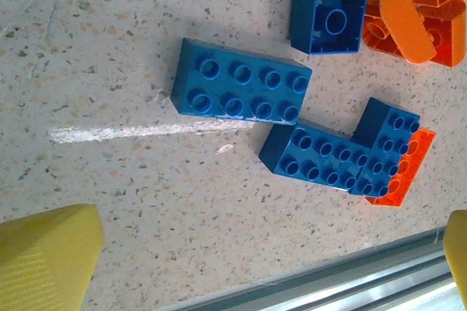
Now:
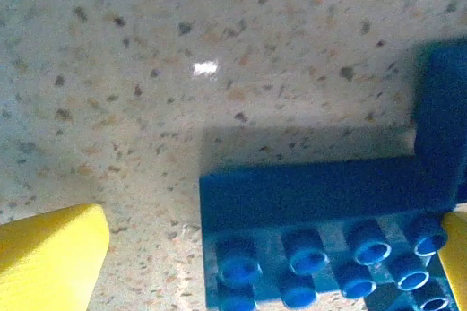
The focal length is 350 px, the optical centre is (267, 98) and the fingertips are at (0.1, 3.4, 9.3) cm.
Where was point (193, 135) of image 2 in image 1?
[180, 18]
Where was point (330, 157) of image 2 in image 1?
[249, 48]
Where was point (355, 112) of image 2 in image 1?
[262, 21]
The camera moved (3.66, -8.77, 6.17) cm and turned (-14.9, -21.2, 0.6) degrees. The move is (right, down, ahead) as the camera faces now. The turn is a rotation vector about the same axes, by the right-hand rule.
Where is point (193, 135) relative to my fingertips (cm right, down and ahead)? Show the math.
Same point in image 1: (180, 18)
Lens distortion: small
Without the rotation = (180, 18) rotated by (14.9, 21.2, -0.6) degrees = (309, -84)
Shift in y = -84 - 135 = -219 px
Pixels from centre = -84 - 98 = -182 px
Depth = (focal length * move down - pixels from centre * move ahead) / shift = (350 * (-8.77) - (-182) * 6.17) / (-219) = (-3069.5 - (-1122.94)) / (-219) = -1946.56 / (-219) = 8.9 cm
Right of the camera = (x - centre x) * depth / focal length = (193 - 267) * 8.9 / 350 = -1.9 cm
Down from the camera = (y - centre y) * depth / focal length = (135 - 98) * 8.9 / 350 = 0.9 cm
From the fingertips = (right, down, depth) - fingertips = (-1.9, 0.9, 8.9) - (0.1, 3.4, 9.3) = (-2.0, -2.5, -0.4) cm
Between the fingers? no
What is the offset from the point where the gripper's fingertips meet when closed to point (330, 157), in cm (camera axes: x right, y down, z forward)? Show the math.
Same point in image 1: (249, 48)
Lens distortion: small
Without the rotation = (249, 48) rotated by (14.9, 21.2, -0.6) degrees = (386, -58)
Shift in y = -58 - 157 = -215 px
Pixels from centre = -58 - 98 = -156 px
Depth = (focal length * move down - pixels from centre * move ahead) / shift = (350 * (-8.77) - (-156) * 6.17) / (-215) = (-3069.5 - (-962.52)) / (-215) = -2106.98 / (-215) = 9.8 cm
Right of the camera = (x - centre x) * depth / focal length = (330 - 267) * 9.8 / 350 = 1.8 cm
Down from the camera = (y - centre y) * depth / focal length = (157 - 98) * 9.8 / 350 = 1.7 cm
From the fingertips = (right, down, depth) - fingertips = (1.8, 1.7, 9.8) - (0.1, 3.4, 9.3) = (1.7, -1.7, 0.5) cm
Between the fingers? maybe
